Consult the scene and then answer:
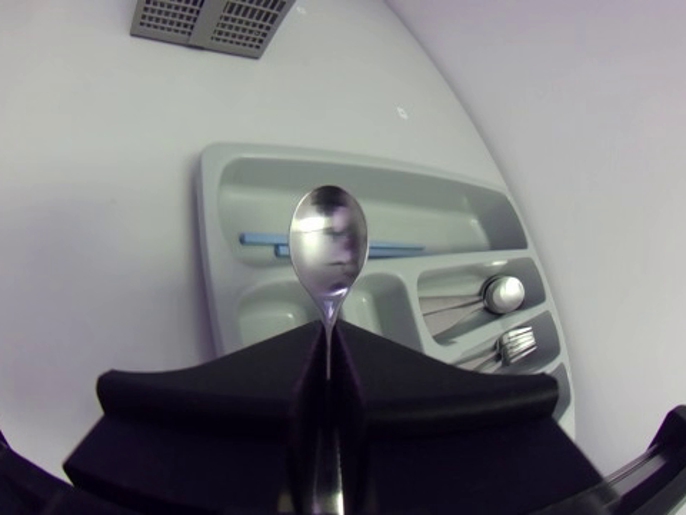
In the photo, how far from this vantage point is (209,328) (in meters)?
0.170

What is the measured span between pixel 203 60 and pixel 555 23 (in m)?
0.630

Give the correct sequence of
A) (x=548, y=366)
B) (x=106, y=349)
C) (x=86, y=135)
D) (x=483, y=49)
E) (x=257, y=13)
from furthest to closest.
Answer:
(x=483, y=49), (x=548, y=366), (x=257, y=13), (x=86, y=135), (x=106, y=349)

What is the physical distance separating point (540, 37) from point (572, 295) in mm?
496

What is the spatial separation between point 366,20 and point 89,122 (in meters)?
0.580

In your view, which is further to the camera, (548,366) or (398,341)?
(548,366)

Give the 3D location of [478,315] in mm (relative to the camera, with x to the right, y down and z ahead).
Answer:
(141, 62, 317)

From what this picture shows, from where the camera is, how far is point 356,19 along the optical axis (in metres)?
0.501

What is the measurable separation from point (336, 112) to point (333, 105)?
11 millimetres

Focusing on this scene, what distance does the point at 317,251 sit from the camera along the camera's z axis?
0.353 feet

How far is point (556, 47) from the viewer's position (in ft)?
1.382

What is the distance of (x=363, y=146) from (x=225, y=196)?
17.4cm

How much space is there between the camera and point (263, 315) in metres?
0.187

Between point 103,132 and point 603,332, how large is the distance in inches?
27.93

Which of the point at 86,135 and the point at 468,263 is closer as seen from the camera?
the point at 86,135

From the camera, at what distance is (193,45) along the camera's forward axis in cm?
24.1

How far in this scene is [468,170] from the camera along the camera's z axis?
18.06 inches

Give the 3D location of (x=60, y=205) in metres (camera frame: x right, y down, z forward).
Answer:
(-0.166, -0.028, 0.136)

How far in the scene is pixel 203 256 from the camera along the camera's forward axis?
158mm

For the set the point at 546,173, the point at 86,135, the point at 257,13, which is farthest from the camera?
the point at 546,173

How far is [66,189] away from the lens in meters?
0.141

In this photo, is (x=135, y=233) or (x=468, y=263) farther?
(x=468, y=263)

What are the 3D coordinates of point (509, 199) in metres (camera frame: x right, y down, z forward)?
(0.206, -0.069, 0.360)
